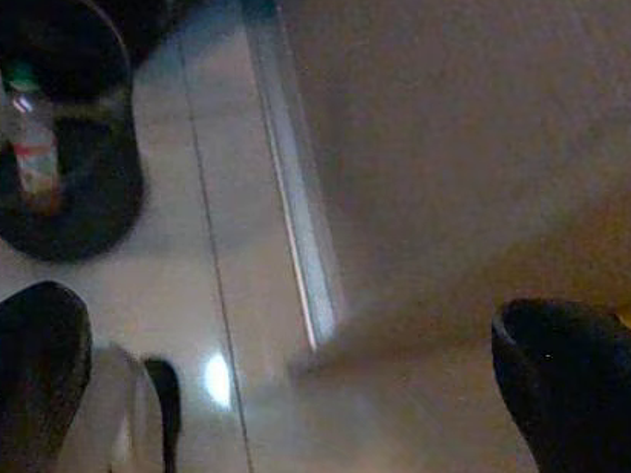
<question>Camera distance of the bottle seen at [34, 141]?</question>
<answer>~0.693 metres</answer>
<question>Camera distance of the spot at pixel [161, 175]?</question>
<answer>~0.783 metres</answer>
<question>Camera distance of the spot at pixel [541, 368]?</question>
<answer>~0.090 metres</answer>
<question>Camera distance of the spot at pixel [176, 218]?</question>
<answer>~0.772 metres</answer>
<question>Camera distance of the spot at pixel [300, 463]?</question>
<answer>~0.699 metres</answer>
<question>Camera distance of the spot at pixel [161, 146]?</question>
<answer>~0.796 metres</answer>
